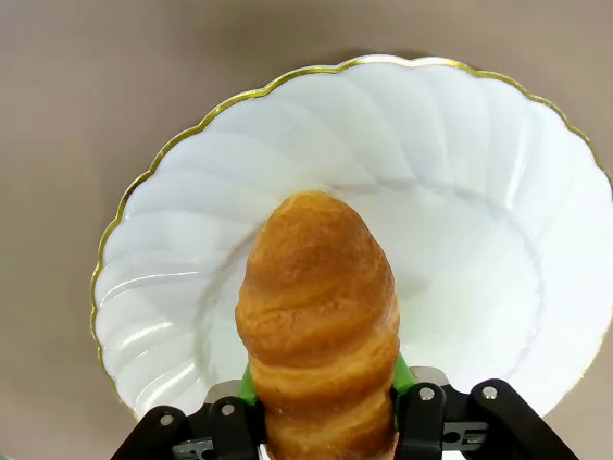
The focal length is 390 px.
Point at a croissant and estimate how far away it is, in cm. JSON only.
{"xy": [320, 323], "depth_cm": 9.5}
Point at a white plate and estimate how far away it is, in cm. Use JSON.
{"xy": [466, 193], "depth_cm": 11.1}
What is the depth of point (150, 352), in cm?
14.0
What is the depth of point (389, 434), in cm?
10.7
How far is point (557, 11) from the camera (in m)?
0.090
